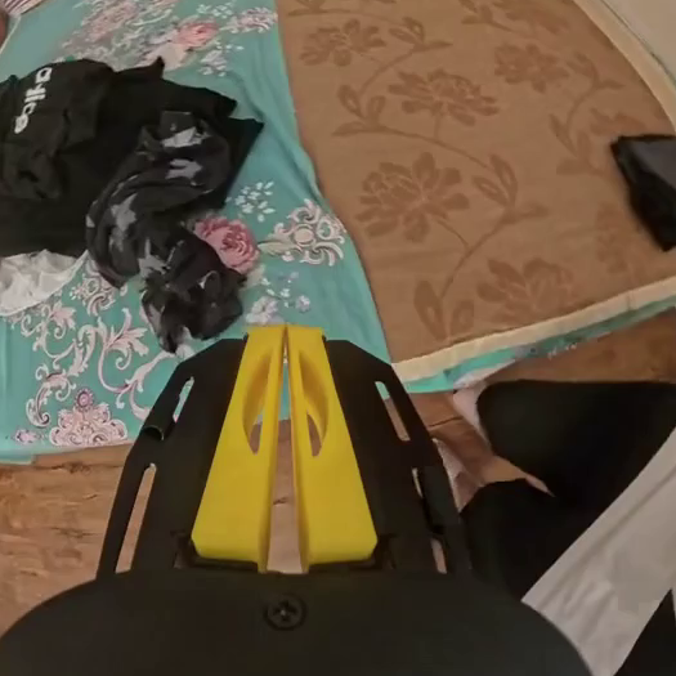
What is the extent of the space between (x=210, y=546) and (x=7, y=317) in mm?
1075

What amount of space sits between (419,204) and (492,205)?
4.89 inches

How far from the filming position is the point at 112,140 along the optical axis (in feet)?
2.210

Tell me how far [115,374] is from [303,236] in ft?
1.625

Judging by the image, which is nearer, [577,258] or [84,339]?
[577,258]

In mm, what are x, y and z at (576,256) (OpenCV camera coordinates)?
(382, -126, 504)

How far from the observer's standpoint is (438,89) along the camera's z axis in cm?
60.6

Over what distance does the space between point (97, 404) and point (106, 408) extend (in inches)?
1.17

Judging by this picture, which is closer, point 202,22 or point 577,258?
point 577,258

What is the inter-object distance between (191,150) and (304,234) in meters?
0.302

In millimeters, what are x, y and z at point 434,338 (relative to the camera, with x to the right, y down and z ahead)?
(146, 0, 541)

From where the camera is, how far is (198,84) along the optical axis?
2.375ft

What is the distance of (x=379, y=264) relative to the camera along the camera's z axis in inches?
22.83

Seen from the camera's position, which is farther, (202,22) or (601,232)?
(202,22)

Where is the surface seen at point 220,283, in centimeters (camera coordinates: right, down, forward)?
(-21.2, -9.9, 63.1)

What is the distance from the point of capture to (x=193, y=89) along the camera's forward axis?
676 millimetres

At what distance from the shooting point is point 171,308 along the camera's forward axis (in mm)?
648

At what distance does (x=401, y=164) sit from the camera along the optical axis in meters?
0.605

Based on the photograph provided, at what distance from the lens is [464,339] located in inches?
20.99

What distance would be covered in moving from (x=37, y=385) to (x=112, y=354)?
0.258m

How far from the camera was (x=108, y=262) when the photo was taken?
67.0cm
